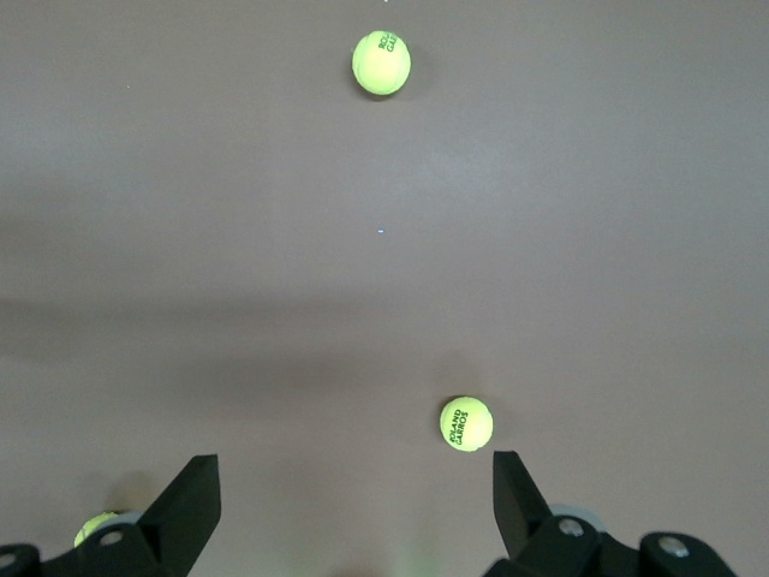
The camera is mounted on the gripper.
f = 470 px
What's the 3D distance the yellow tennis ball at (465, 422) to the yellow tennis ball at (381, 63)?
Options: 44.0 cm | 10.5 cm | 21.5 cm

44.0 cm

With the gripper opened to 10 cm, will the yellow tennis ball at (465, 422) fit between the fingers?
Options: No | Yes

Yes

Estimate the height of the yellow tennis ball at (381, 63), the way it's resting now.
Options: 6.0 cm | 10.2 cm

6.0 cm

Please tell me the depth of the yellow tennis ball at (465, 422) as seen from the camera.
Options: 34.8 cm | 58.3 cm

58.3 cm

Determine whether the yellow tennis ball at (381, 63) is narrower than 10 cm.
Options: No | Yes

Yes

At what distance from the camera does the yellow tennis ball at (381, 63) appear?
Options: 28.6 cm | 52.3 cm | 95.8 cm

52.3 cm

